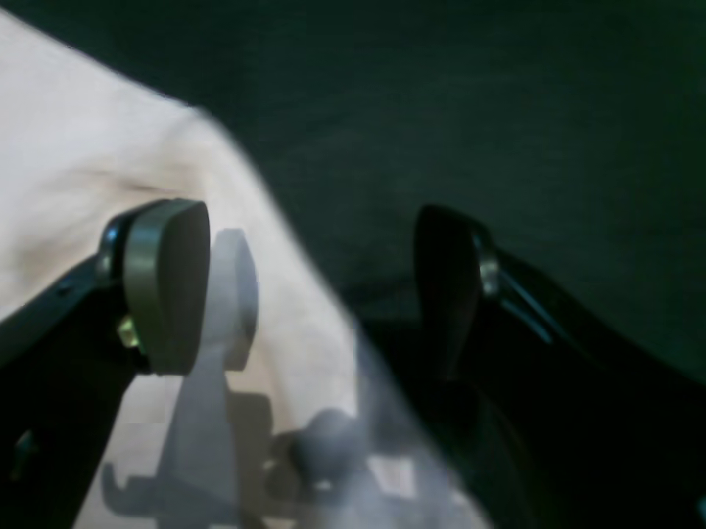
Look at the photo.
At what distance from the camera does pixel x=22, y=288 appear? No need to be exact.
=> ~14 centimeters
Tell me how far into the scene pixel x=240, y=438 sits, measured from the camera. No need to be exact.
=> ~13 centimeters
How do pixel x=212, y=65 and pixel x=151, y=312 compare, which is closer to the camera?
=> pixel x=151, y=312
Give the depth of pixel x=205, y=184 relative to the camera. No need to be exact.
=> ~14 centimeters
